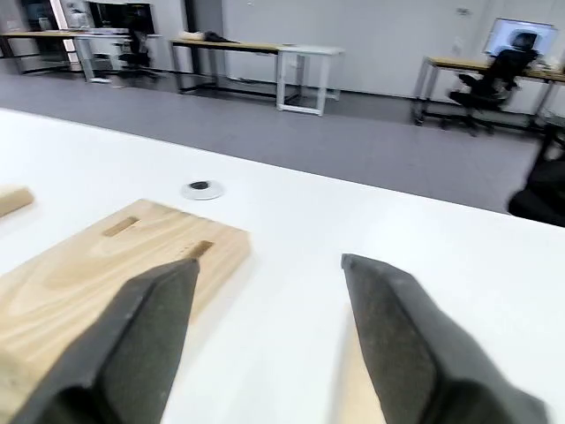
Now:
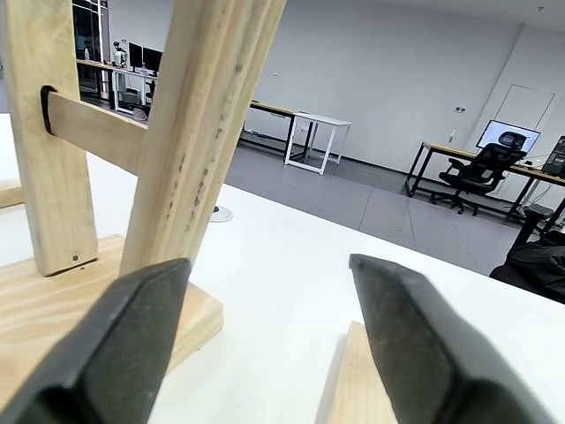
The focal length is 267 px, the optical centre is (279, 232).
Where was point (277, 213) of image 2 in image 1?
[271, 178]
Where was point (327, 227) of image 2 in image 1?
[327, 185]
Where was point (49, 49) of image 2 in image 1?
out of view
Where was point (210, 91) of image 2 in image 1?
moved
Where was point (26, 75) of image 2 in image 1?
out of view
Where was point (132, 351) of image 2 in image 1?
on the gripper
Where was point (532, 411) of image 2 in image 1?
on the gripper
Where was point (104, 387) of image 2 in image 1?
on the gripper
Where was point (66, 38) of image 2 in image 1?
out of view
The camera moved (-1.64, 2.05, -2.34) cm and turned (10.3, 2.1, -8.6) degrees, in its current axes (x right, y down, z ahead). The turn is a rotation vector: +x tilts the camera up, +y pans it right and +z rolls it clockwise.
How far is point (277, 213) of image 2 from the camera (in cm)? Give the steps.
In image 1: (271, 178)
Lens distortion: small
Without the rotation = (271, 178) rotated by (-10.3, -2.1, 8.6) degrees = (266, 225)
Shift in y = 225 - 213 = 12 px
Pixels from centre = 225 - 232 = -7 px
Depth = (focal length · move down - pixels from centre · move ahead) / shift = (267 · 2.05 - (-7) · (-2.34)) / 12 = (547.35 - 16.38) / 12 = 530.97 / 12 = 44.2 cm
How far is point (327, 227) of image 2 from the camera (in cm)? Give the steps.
In image 1: (327, 185)
Lens distortion: small
Without the rotation = (327, 185) rotated by (-10.3, -2.1, 8.6) degrees = (319, 240)
Shift in y = 240 - 227 = 13 px
Pixels from centre = 240 - 232 = 8 px
Depth = (focal length · move down - pixels from centre · move ahead) / shift = (267 · 2.05 - 8 · (-2.34)) / 13 = (547.35 - (-18.72)) / 13 = 566.07 / 13 = 43.5 cm
